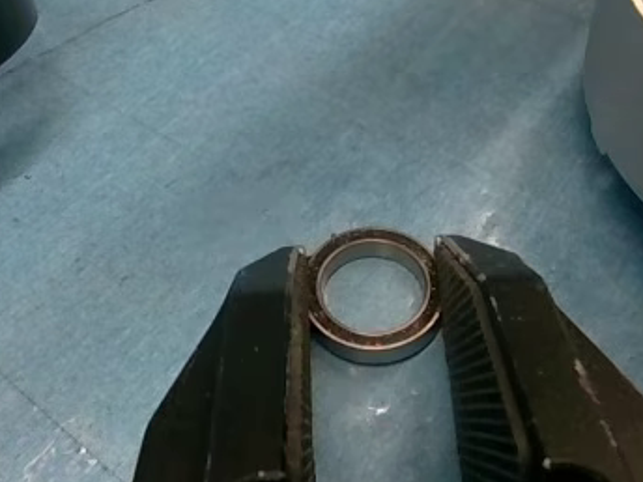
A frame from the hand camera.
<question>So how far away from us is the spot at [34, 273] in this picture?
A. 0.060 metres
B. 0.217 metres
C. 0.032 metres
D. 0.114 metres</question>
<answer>D. 0.114 metres</answer>
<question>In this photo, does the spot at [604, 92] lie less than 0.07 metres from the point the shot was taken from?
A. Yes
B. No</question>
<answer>B. No</answer>
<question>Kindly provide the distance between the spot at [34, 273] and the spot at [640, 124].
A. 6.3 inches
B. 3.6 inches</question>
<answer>B. 3.6 inches</answer>
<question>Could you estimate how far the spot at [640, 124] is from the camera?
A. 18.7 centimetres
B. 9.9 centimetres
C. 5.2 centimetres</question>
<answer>B. 9.9 centimetres</answer>
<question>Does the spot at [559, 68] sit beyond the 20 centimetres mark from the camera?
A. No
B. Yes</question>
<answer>A. No</answer>
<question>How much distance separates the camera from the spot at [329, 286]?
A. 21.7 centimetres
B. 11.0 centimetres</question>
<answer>B. 11.0 centimetres</answer>
